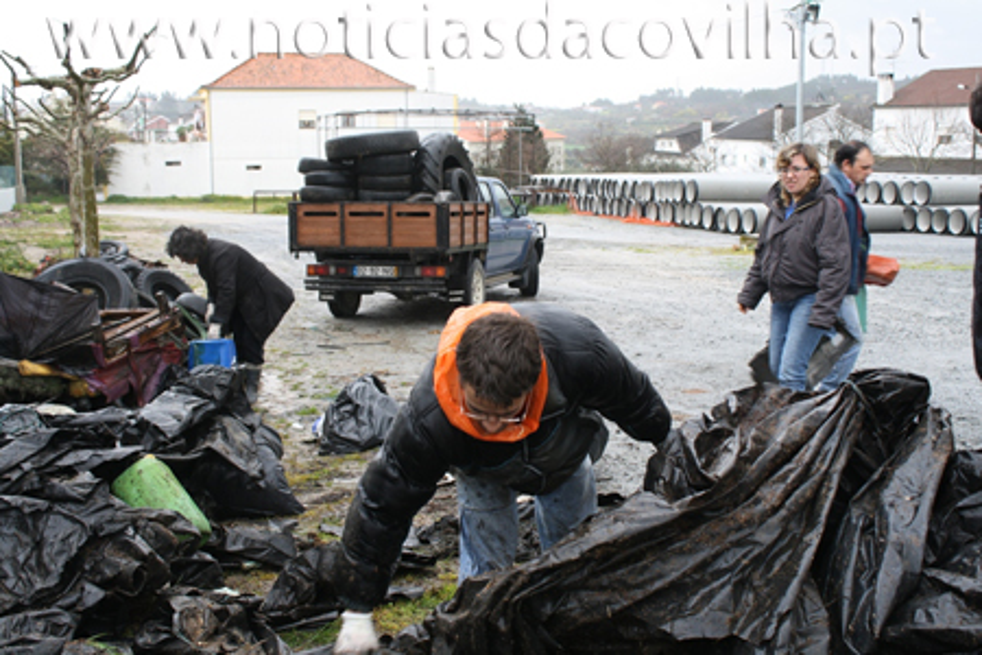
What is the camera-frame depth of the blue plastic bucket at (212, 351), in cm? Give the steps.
Edge pixels: (188, 353), (236, 353)
Physical span across the line of sight ≈ 36.8 cm
Span in pixels = 236 − 188 = 48 px
Focal length ≈ 900 px
Depth = focal length × physical span ÷ span in pixels = 900 × 36.8 ÷ 48 = 690.0 cm
